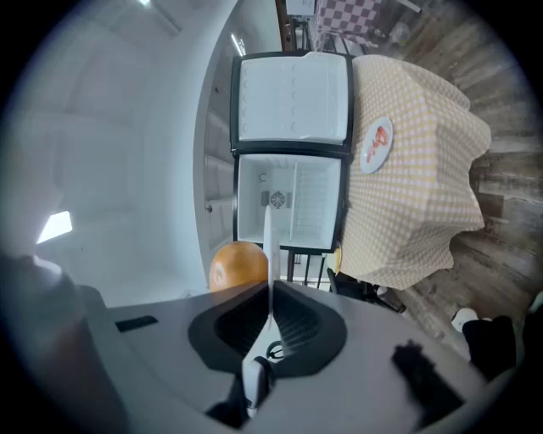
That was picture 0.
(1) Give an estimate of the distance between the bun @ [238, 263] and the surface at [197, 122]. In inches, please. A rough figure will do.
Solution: 77
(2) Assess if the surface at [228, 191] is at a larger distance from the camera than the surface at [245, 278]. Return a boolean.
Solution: True
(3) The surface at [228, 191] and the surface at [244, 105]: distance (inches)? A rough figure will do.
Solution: 157
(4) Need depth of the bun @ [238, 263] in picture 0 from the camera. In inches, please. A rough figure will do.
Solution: 5
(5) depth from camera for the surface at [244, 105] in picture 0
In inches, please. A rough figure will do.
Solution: 16
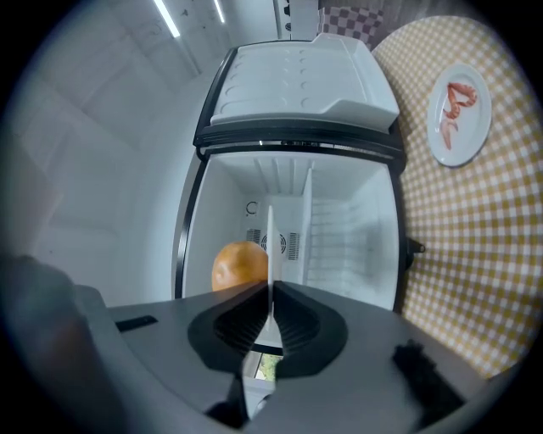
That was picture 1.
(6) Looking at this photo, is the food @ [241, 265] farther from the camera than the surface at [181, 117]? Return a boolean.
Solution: False
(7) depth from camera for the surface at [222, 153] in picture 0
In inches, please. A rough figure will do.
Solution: 139
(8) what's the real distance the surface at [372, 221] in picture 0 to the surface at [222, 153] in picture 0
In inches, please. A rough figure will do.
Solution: 163
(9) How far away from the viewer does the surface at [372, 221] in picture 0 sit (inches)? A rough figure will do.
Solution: 13
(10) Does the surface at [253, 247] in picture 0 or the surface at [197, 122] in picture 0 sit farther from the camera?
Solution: surface at [197, 122] in picture 0
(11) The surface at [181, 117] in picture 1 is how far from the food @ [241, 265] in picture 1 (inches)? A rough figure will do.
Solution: 112
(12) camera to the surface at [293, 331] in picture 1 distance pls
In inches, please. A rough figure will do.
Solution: 3
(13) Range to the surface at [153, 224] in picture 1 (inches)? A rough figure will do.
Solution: 48
